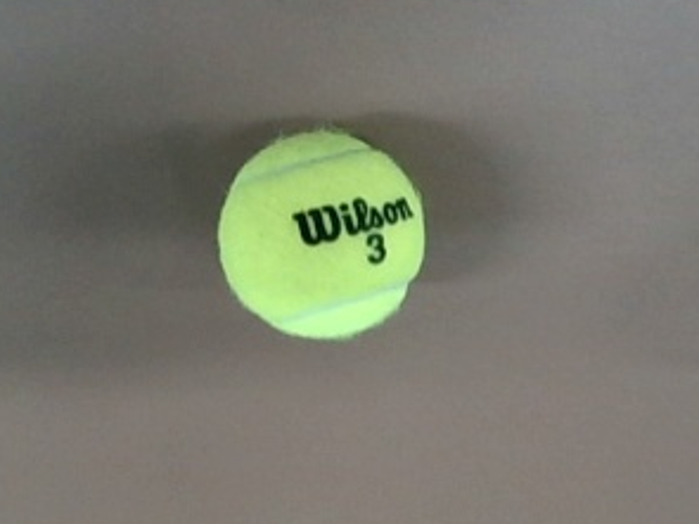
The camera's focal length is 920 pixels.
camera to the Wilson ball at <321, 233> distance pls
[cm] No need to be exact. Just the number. 28
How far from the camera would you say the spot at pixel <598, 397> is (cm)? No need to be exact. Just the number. 37
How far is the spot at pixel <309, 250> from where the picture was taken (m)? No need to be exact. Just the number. 0.28
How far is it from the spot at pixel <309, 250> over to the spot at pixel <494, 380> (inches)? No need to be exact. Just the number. 5
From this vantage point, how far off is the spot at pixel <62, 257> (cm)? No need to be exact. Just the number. 36
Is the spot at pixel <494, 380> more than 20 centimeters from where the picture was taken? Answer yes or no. Yes
